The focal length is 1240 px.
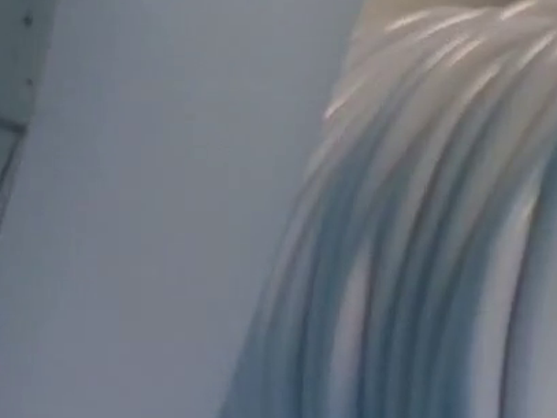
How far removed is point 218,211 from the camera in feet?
0.504

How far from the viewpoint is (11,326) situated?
148 millimetres

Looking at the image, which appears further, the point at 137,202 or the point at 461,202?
the point at 461,202

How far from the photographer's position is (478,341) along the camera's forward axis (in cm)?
16.7

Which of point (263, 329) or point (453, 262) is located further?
point (263, 329)

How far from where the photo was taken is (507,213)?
0.174 metres

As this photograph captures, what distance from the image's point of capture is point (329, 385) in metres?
0.189

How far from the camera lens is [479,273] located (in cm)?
17.2

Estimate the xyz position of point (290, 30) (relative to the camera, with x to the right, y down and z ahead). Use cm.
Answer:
(0.2, -2.2, 15.8)

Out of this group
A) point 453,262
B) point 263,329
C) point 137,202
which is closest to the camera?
point 137,202

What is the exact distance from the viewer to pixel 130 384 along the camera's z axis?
0.148 meters

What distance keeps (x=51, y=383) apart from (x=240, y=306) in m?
0.024

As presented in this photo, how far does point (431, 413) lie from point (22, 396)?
5.5 cm

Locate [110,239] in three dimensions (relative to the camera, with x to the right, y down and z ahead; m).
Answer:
(-0.019, 0.003, 0.150)

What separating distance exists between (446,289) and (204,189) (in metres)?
0.043

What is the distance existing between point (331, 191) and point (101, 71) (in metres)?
0.065

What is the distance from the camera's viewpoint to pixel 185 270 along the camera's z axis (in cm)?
15.2

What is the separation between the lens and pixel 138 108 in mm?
153

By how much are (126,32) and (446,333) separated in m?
0.060

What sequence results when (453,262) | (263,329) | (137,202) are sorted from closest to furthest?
1. (137,202)
2. (453,262)
3. (263,329)

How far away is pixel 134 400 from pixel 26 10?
0.163 metres

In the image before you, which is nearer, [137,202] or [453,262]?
[137,202]

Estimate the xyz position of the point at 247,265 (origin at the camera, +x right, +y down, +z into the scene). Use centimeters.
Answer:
(-0.4, 0.7, 15.5)
